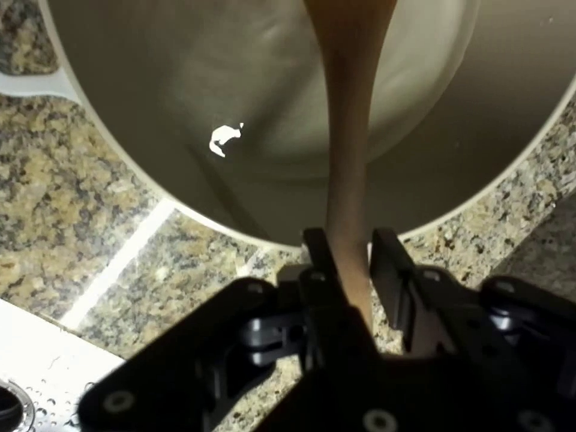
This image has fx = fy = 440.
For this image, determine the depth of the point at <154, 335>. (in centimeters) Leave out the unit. 33.9
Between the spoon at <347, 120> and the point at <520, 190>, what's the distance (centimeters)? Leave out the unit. 26.8
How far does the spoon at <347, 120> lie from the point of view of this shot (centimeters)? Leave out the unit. 17.0
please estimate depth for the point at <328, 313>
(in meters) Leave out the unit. 0.102
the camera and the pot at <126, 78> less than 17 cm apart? no
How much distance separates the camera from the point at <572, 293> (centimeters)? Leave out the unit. 34.0
